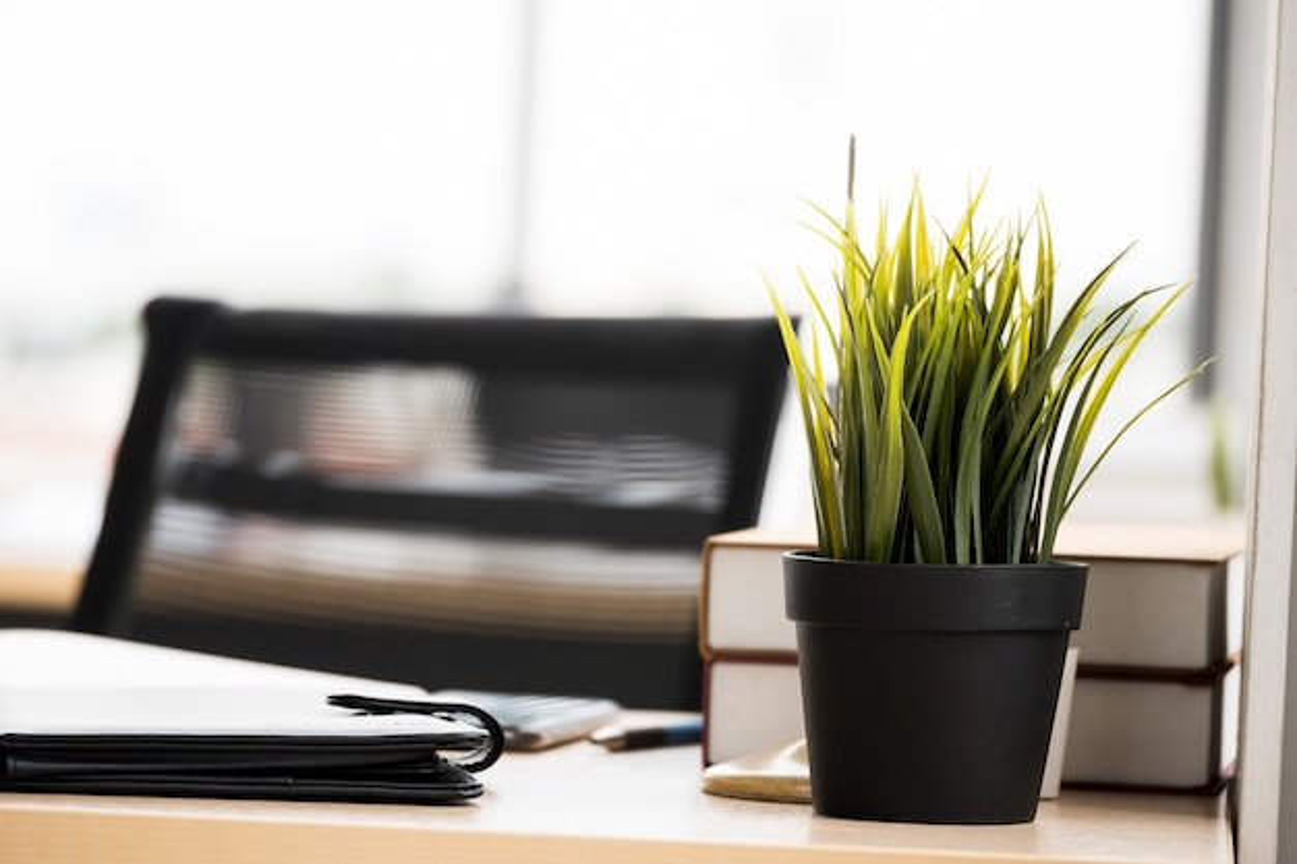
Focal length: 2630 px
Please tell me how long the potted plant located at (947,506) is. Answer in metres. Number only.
0.245

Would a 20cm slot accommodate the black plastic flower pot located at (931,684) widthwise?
yes

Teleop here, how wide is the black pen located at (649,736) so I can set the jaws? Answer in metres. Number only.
0.010

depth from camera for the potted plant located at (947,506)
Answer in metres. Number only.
1.033

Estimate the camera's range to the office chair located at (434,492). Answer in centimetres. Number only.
186.1

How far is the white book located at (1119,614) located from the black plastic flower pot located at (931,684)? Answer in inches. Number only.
5.8

